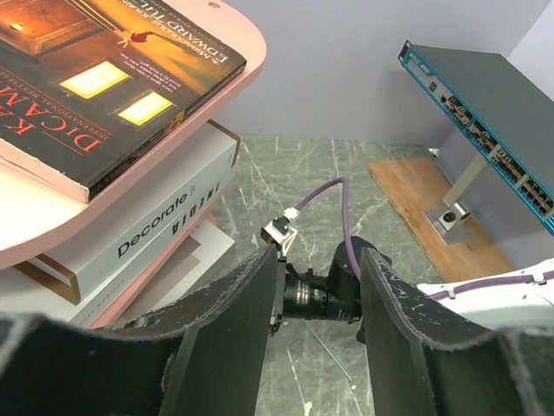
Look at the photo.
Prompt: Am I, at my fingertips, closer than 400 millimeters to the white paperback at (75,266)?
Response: Yes

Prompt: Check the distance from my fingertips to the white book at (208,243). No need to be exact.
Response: 15 inches

